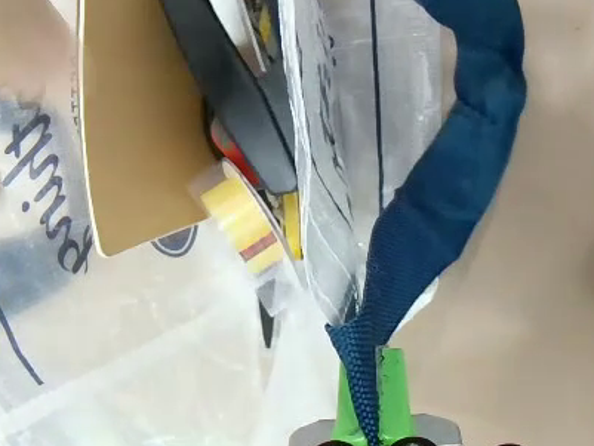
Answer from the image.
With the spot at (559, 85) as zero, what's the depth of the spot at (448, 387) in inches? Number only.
1.9

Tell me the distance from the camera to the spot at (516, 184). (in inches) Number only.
11.5

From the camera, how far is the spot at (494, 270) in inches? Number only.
12.0

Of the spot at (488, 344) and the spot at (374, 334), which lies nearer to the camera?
spot at (374, 334)

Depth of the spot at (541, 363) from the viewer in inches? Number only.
11.8

